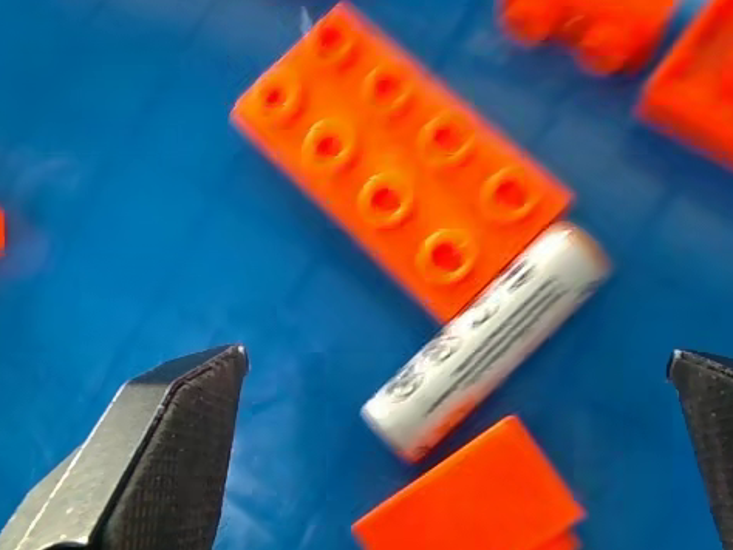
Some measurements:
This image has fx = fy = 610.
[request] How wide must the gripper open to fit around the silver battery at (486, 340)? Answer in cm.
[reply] 1.4 centimetres
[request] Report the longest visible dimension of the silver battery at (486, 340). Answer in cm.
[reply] 5.3 centimetres
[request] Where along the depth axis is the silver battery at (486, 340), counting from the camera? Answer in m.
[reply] 0.111 metres
